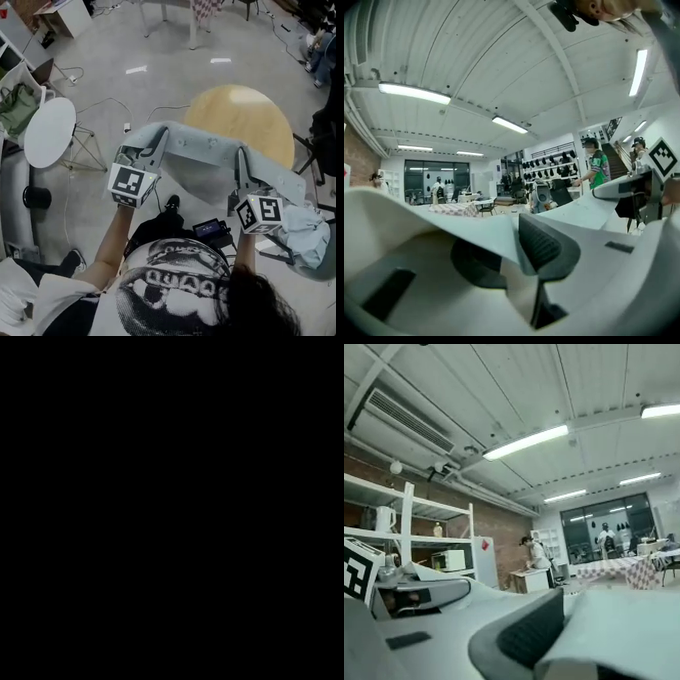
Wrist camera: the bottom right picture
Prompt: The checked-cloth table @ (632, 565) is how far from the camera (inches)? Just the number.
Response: 46.8

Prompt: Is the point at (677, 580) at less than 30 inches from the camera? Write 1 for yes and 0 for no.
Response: 0

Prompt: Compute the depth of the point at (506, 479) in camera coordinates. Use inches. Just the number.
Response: 150.9

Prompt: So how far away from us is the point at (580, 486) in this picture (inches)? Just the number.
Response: 158.1

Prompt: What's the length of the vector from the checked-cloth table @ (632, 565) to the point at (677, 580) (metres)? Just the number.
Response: 1.823

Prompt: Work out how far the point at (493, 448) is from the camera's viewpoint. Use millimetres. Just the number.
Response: 2086

